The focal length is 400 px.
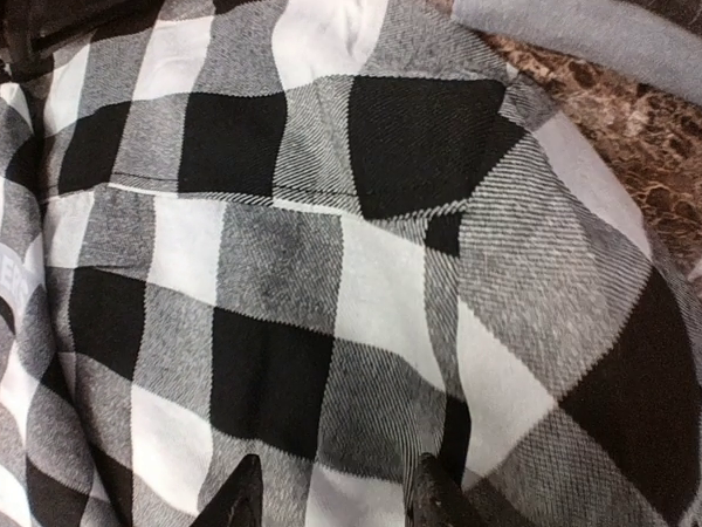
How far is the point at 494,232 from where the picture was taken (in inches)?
3.06

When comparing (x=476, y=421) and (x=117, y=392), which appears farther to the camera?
(x=117, y=392)

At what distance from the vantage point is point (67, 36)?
132 mm

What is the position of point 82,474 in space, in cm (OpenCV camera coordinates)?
(-10.9, 8.6, 12.2)

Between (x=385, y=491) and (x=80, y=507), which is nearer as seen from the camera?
(x=385, y=491)

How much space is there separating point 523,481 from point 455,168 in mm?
70

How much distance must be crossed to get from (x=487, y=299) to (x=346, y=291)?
0.139ft

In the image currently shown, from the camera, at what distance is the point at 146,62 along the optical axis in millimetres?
141

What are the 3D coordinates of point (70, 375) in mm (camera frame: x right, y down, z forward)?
(-120, 48, 138)

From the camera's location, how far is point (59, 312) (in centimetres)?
13.9

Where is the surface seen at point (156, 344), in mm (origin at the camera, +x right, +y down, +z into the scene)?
(-68, 28, 127)

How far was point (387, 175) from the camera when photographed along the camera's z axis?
0.318 feet

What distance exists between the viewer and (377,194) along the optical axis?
0.101 metres

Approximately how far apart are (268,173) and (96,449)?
0.135m

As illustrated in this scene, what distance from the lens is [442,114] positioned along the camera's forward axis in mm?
88

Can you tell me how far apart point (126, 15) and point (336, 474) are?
0.682ft

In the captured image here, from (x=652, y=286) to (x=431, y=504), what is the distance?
0.064 meters

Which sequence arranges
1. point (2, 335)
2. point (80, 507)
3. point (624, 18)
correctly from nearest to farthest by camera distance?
point (624, 18) < point (80, 507) < point (2, 335)

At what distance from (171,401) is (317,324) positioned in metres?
0.061

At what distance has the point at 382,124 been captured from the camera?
0.325ft

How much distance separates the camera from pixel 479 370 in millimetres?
80

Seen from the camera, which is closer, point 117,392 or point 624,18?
point 624,18

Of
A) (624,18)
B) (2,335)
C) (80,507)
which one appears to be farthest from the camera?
(2,335)
